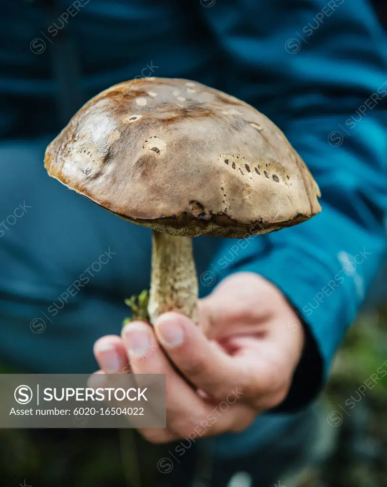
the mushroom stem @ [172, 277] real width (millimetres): 27
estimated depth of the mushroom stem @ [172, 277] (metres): 0.378
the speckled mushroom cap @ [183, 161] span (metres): 0.128
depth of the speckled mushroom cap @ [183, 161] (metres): 0.303
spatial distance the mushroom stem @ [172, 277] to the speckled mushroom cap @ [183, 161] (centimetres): 9.5
